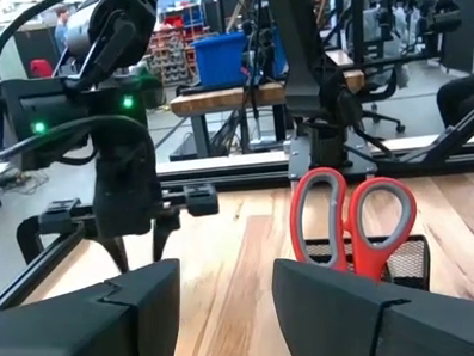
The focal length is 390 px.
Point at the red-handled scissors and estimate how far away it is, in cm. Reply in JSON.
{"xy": [370, 252], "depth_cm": 23.0}
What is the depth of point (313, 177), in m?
0.259
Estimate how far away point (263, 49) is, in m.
1.500
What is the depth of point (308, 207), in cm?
53.2
